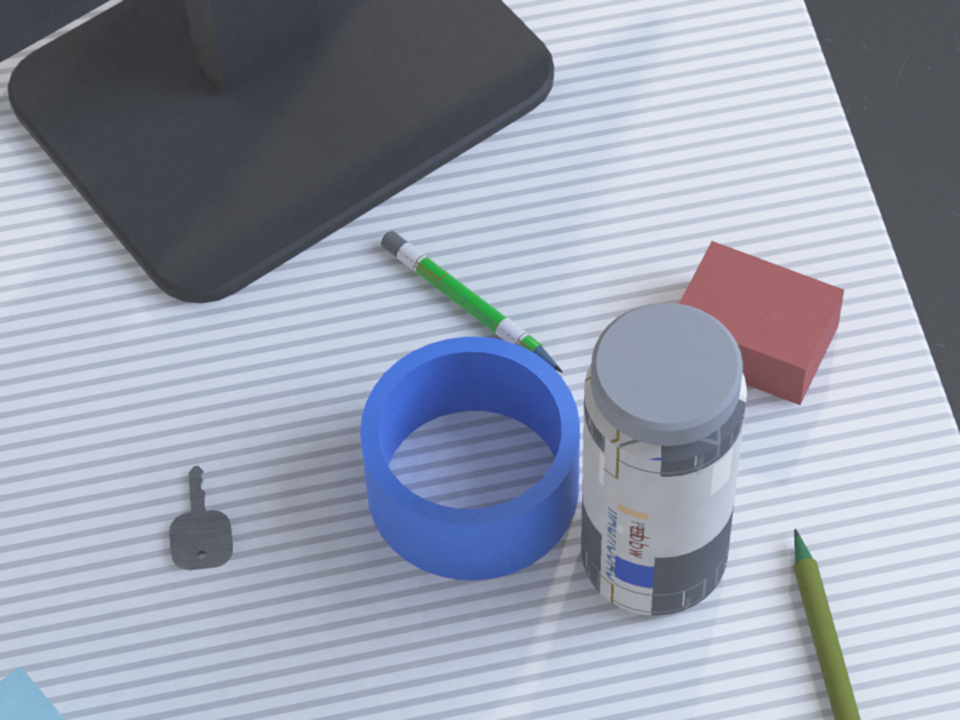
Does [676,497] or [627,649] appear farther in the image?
[627,649]

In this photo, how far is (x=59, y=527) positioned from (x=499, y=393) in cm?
19.7

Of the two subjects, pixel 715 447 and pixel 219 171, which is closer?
pixel 715 447

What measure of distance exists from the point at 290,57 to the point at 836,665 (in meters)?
0.397

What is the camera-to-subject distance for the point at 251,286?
1228 millimetres

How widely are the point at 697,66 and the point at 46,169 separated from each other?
30.9 centimetres

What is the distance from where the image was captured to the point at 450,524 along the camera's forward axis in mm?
1106

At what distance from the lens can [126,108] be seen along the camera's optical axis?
1271 mm

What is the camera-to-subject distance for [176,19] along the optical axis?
51.15 inches

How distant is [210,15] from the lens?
48.34 inches

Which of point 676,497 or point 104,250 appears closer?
point 676,497

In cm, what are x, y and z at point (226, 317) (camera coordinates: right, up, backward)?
(-11.3, 1.9, -121.9)

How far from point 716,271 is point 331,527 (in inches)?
7.95

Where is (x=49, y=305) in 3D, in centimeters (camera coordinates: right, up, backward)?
(-19.3, 2.4, -122.5)

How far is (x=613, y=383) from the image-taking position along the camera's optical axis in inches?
40.01

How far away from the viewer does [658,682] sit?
3.669ft

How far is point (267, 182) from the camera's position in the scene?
4.089 ft

